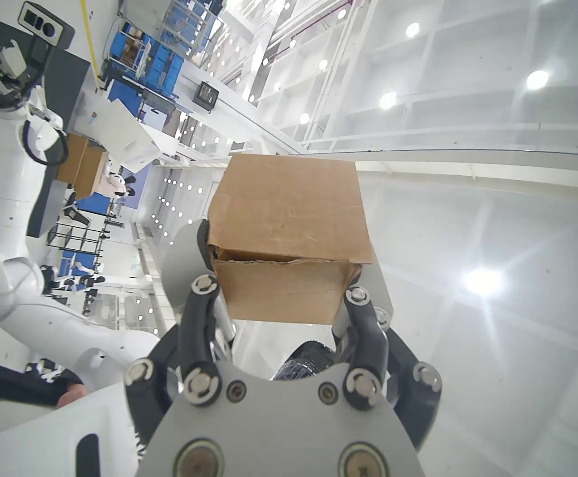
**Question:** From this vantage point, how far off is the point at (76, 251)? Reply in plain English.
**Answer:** About 17 feet from the camera.

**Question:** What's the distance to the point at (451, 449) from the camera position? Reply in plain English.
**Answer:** The camera is 10 feet from the point at (451, 449).

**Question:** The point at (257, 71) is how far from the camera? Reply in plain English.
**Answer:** Approximately 24 feet.

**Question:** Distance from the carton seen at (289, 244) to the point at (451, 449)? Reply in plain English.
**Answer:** Looks like 16 feet.

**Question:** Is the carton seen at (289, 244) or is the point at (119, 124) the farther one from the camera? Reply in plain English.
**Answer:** The point at (119, 124) sits farther back.

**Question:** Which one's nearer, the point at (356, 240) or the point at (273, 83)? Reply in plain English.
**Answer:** The closer one is the point at (356, 240).

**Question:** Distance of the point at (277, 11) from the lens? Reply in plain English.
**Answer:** Around 21 feet.

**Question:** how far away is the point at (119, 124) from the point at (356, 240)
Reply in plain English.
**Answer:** It comes to 4 feet.

